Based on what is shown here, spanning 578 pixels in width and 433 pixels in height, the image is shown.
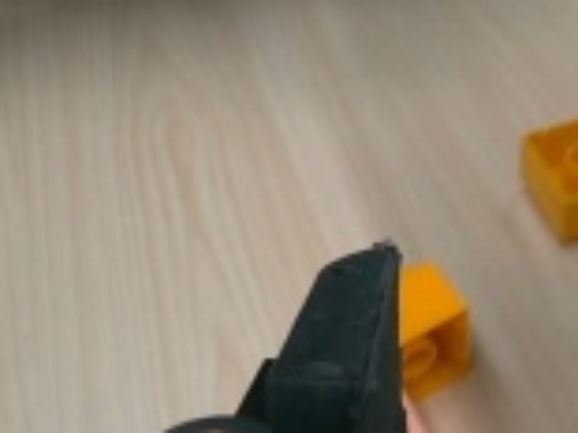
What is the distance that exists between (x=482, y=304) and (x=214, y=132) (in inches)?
4.86

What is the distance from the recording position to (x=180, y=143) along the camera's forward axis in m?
0.31

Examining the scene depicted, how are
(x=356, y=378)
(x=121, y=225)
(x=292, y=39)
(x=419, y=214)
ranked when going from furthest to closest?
(x=292, y=39) > (x=121, y=225) > (x=419, y=214) > (x=356, y=378)

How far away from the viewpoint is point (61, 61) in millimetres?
352

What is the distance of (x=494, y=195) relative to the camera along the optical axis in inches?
10.40

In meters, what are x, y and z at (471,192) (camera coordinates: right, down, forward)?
(0.061, -0.008, 0.267)

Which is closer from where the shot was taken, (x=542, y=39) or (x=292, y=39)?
(x=542, y=39)

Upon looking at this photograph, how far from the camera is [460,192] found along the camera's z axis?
268mm

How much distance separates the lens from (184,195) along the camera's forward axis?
0.949 ft

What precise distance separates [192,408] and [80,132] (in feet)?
0.43

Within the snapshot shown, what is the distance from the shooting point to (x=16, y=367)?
25.3 cm

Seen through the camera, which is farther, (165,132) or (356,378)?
(165,132)

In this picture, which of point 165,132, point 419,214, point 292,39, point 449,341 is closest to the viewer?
point 449,341

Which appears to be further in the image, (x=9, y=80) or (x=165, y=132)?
(x=9, y=80)

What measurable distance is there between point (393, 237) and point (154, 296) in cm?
7.5

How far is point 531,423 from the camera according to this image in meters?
0.21

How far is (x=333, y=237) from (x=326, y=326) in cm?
18.3

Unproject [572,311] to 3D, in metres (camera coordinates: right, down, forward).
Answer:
(0.083, 0.028, 0.228)

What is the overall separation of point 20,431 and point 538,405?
14.1 cm

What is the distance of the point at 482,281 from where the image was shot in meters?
0.24

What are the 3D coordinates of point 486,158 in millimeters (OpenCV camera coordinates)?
(69, -20, 276)

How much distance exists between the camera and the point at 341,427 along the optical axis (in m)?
0.07

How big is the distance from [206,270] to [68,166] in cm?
7.5
